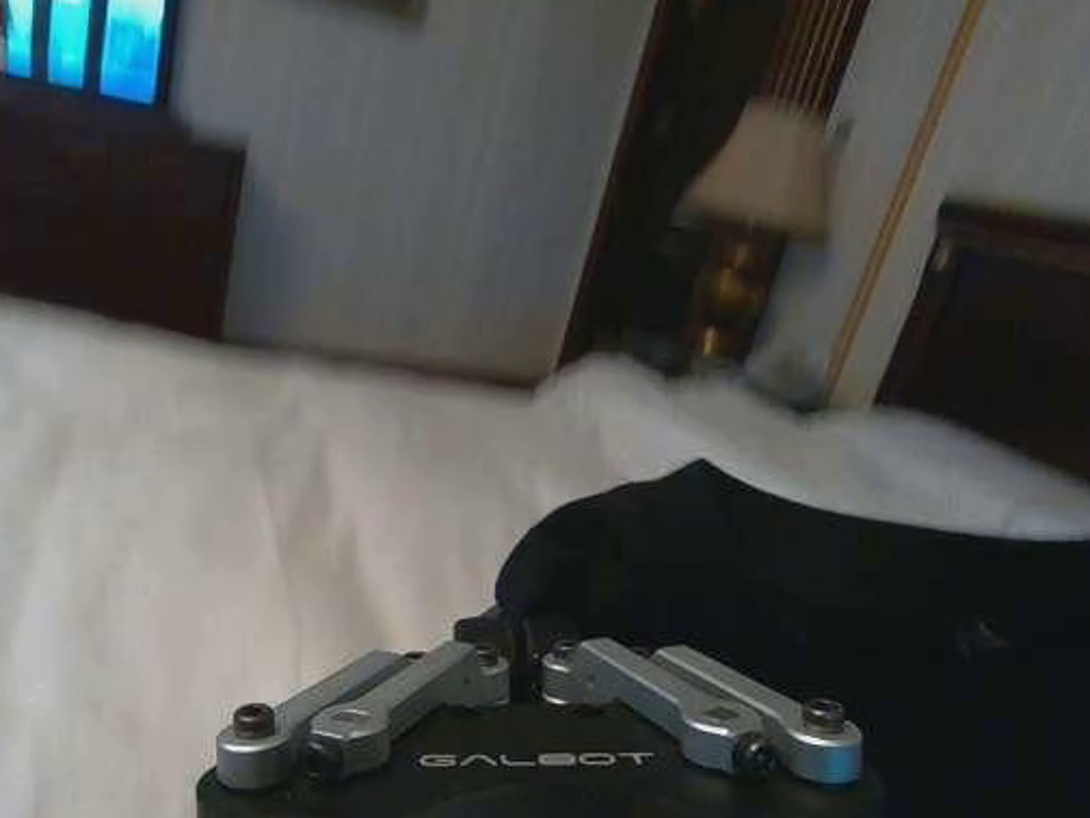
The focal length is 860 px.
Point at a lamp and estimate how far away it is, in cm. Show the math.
Location: (760, 195)
Opposite edges: (692, 309), (816, 116)
Size in the image = sqrt((816 - 692)**2 + (309 - 116)**2) = 229 px
Real size ~ 61.9 cm
Depth = focal length * real size / size in the image = 860 * 61.9 / 229 = 232.5 cm
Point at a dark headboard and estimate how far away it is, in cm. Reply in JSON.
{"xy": [1026, 347], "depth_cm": 188.9}
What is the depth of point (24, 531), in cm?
79.4
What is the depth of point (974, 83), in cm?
210.2
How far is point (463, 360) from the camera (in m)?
3.745
